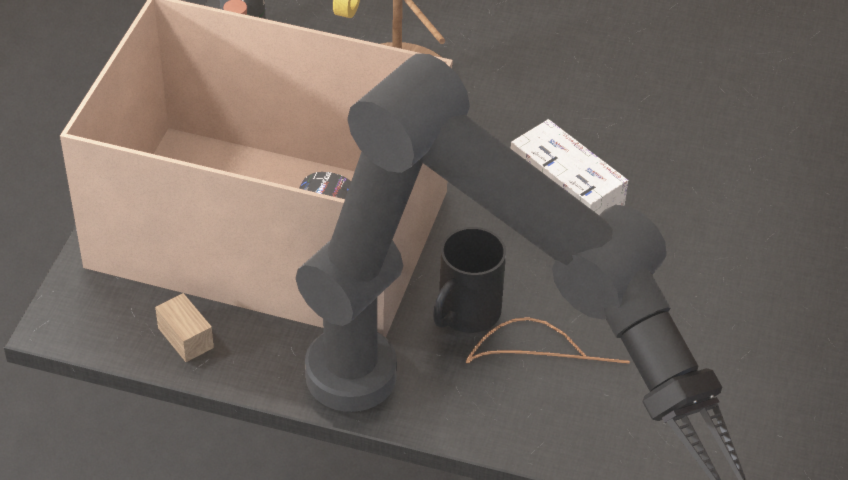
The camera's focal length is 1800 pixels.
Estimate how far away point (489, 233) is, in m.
2.086
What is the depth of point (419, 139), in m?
1.658
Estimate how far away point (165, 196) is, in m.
2.031
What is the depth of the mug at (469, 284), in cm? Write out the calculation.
True size ≈ 12.3 cm
Edge pixels: (464, 331), (477, 227)
Size in the image = √((477 - 464)² + (331 - 227)²) = 105 px
Depth = focal length × true size / size in the image = 1800 × 12.3 / 105 = 210.9 cm
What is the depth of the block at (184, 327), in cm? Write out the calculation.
True size ≈ 7.3 cm
Edge pixels: (165, 303), (204, 352)
Size in the image = √((204 - 165)² + (352 - 303)²) = 63 px
Depth = focal length × true size / size in the image = 1800 × 7.3 / 63 = 208.6 cm
